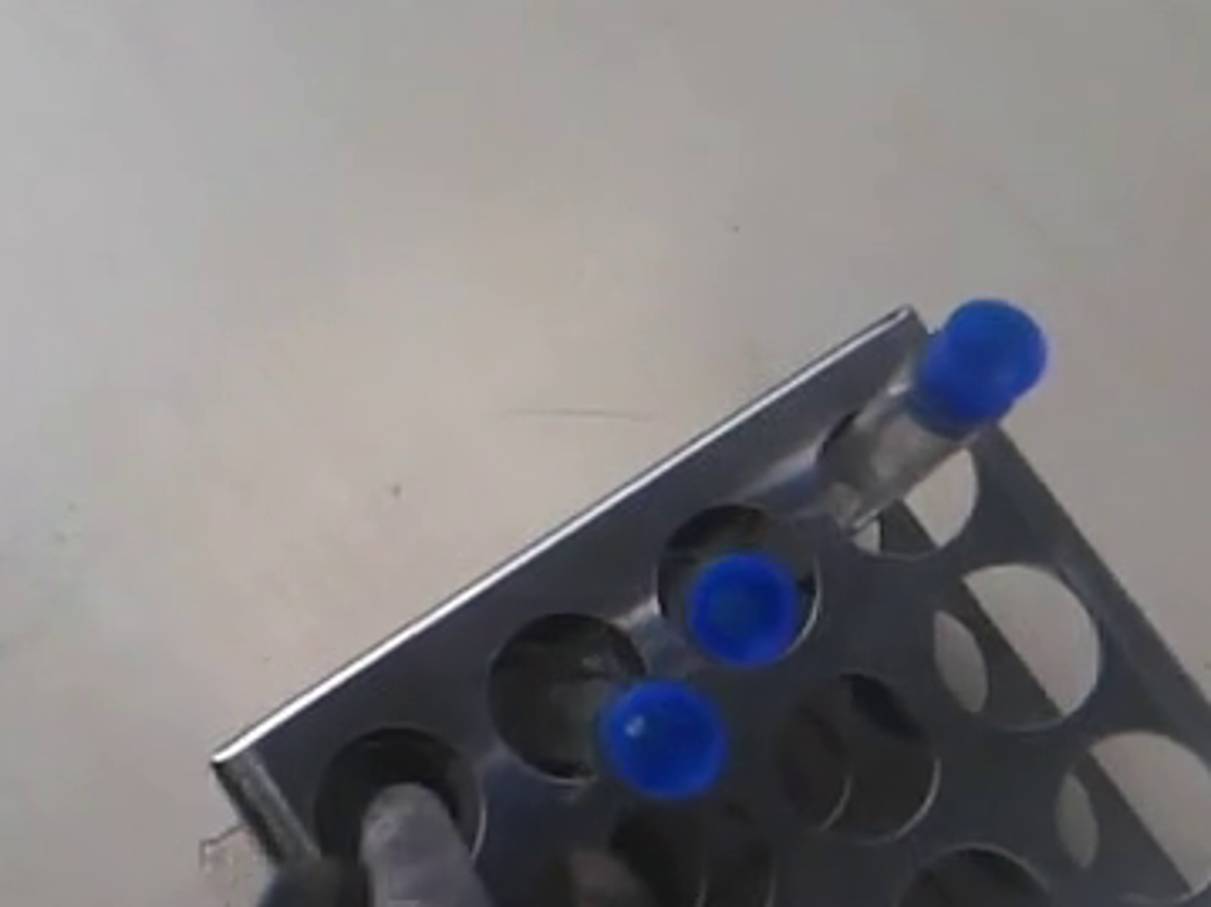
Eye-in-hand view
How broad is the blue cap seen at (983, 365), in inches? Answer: About 0.4in
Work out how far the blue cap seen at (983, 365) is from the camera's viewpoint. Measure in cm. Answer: About 18.0cm
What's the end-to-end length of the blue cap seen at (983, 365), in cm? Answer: About 1.6cm
